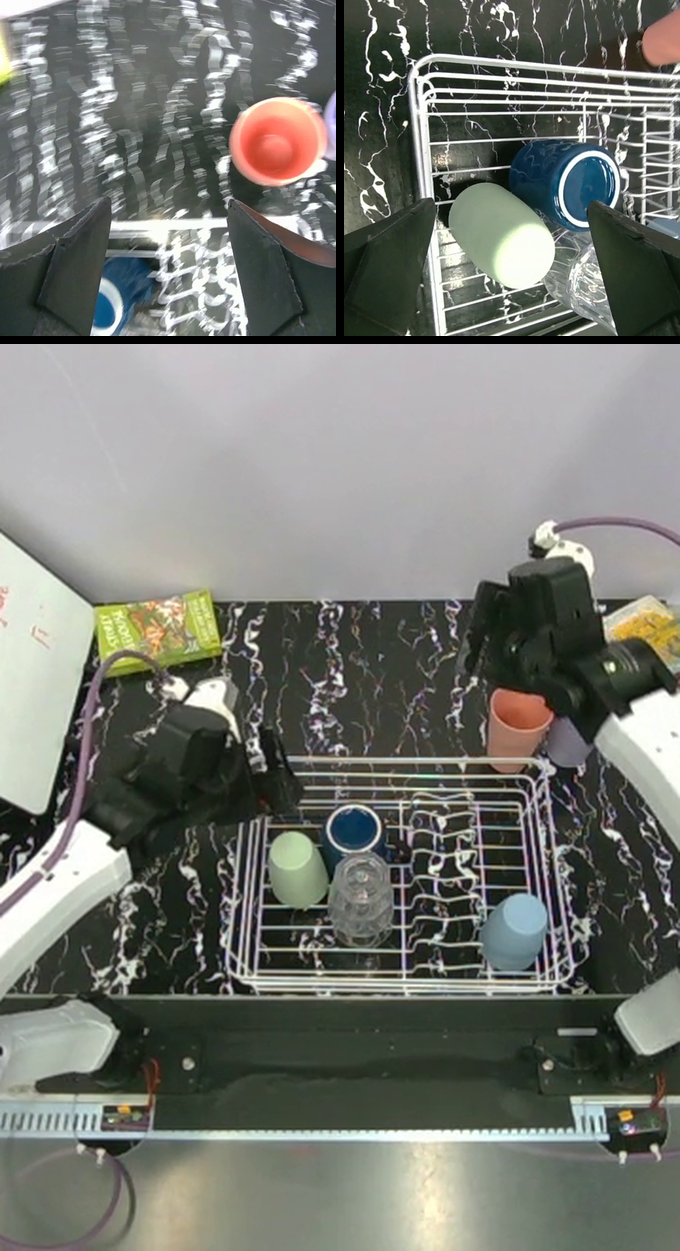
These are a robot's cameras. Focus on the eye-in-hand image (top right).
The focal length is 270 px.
Distance of the green cup @ (500, 235) relative to the spot at pixel (394, 61)?
a: 0.04 meters b: 0.09 meters c: 0.20 meters
c
Distance of the spot at pixel (612, 254) relative to the spot at pixel (489, 264)?
a: 0.19 meters b: 0.11 meters
b
Distance of the spot at pixel (596, 297) relative to the spot at pixel (523, 150)?
a: 0.16 meters b: 0.32 meters c: 0.64 meters
a
Distance of the spot at pixel (574, 134) relative to the spot at pixel (655, 236)?
a: 0.29 meters b: 0.62 meters
a
